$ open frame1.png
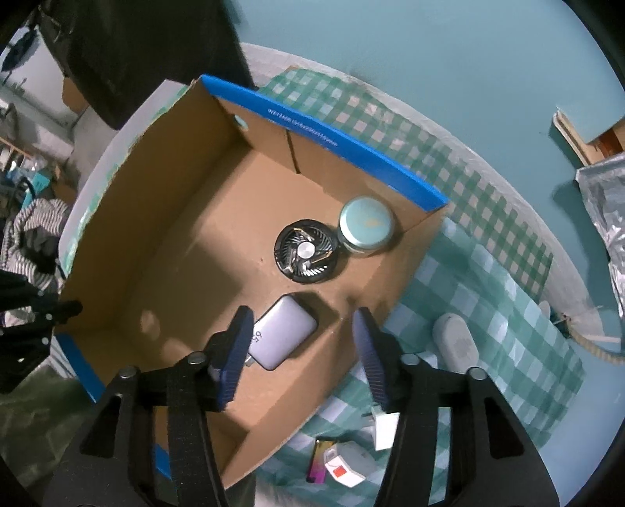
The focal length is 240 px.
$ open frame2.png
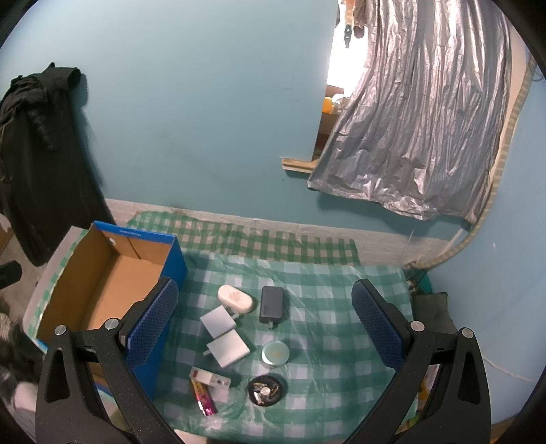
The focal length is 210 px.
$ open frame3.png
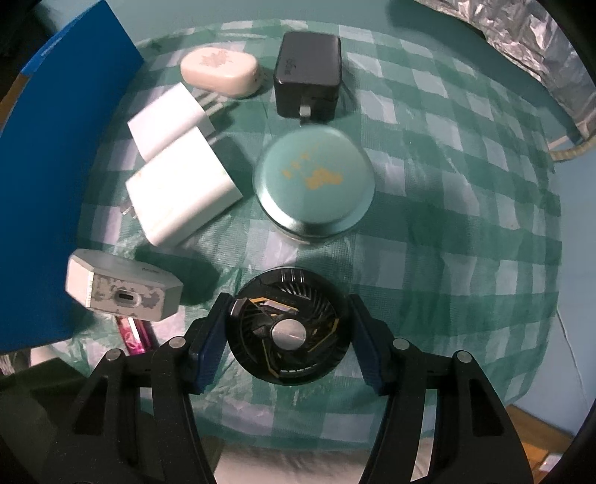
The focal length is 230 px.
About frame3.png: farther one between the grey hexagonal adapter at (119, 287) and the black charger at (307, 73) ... the black charger
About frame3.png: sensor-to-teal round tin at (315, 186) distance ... 7.6 centimeters
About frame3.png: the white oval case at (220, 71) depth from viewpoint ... 12.5 centimeters
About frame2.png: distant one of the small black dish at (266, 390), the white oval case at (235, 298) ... the white oval case
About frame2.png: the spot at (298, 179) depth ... 80.6 centimeters
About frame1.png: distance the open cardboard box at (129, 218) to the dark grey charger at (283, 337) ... 18.7 centimeters
